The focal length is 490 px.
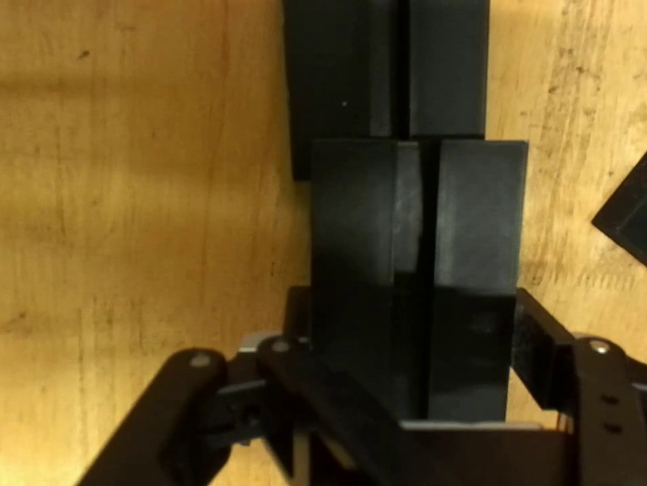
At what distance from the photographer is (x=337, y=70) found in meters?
0.150

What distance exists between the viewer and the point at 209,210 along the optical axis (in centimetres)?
17.2

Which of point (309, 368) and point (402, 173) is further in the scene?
point (402, 173)

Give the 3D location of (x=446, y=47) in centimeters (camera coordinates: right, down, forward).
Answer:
(3.7, -5.8, 14.9)

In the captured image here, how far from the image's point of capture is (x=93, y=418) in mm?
184

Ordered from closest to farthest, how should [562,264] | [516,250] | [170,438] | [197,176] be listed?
[170,438] → [516,250] → [197,176] → [562,264]

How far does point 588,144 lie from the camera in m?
0.182

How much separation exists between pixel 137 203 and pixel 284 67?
0.068 metres

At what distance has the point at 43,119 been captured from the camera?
0.158 meters

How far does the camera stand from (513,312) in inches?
5.86

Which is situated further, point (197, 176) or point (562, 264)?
point (562, 264)

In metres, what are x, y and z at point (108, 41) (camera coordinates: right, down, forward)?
(-0.068, -0.064, 0.156)

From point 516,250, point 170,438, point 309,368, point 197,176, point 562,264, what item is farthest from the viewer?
point 562,264

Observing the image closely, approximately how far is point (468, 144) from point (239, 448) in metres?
0.143

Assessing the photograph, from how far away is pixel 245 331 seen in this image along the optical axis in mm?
184

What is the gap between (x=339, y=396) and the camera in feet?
0.309

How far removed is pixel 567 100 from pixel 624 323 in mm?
94

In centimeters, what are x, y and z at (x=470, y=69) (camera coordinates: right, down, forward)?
(4.5, -5.3, 15.1)

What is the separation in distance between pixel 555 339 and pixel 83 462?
173 millimetres

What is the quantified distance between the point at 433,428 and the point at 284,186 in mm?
101

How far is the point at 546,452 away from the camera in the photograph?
0.090m

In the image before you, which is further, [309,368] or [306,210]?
[306,210]

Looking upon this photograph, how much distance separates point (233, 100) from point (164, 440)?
0.370 ft
